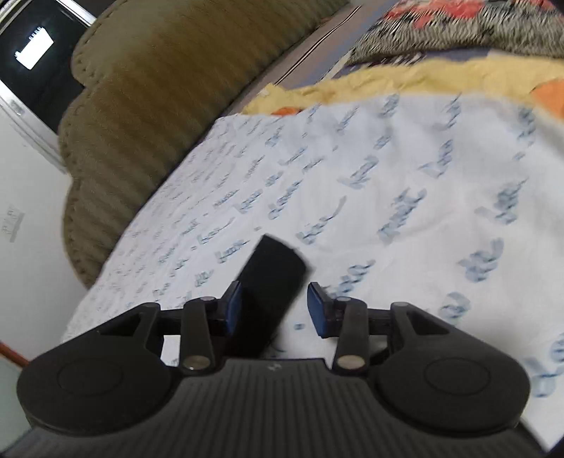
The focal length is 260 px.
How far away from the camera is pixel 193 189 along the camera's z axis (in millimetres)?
476

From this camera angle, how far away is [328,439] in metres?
0.035

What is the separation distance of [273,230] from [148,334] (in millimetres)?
176

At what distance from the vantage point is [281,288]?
15.8 cm

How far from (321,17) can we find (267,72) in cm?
61.4

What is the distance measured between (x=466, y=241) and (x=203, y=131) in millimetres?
1140

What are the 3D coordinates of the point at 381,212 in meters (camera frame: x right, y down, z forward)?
(0.069, -0.010, 0.169)

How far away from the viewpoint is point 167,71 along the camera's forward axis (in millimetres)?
912

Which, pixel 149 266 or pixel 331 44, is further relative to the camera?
pixel 331 44

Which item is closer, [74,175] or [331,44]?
[331,44]

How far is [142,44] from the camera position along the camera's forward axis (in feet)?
2.667

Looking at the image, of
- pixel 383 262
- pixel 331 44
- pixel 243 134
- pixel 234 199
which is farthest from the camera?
pixel 331 44

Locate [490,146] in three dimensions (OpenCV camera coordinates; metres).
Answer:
(0.137, -0.053, 0.124)

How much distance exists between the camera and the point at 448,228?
128mm

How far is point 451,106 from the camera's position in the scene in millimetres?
158

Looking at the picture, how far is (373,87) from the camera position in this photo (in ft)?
0.910

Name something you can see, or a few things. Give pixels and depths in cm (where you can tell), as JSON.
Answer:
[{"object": "zebra-and-floral blanket", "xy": [475, 28]}, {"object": "yellow cloth", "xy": [405, 77], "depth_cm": 24.3}]

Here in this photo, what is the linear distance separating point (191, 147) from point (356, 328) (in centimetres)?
113.8
